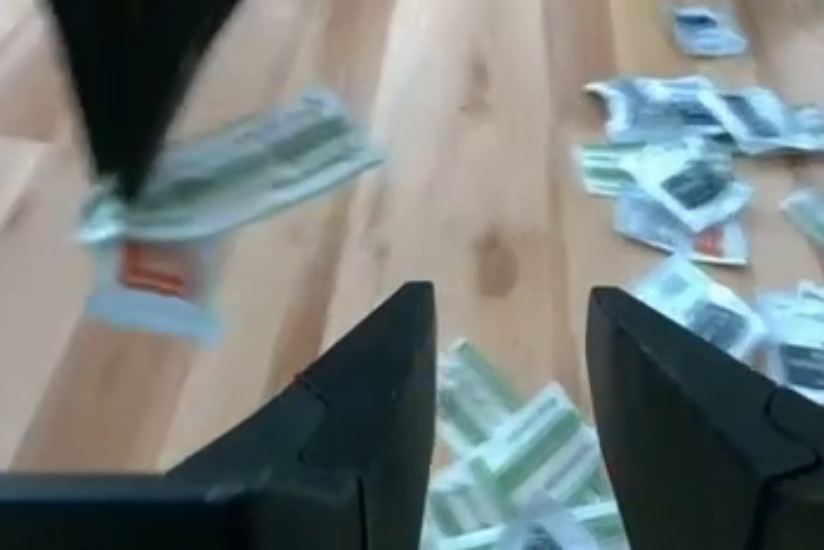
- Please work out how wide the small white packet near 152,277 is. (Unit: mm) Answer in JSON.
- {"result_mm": 27}
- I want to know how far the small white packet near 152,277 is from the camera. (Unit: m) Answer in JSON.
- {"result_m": 0.180}
